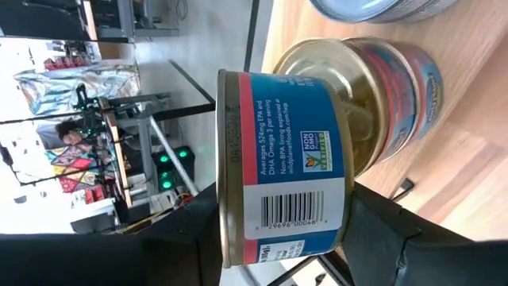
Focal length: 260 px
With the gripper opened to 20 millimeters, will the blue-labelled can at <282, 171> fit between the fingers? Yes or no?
No.

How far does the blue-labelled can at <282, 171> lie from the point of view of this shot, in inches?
Estimated at 3.2 inches.

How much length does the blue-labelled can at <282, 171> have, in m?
It's about 0.067 meters long.

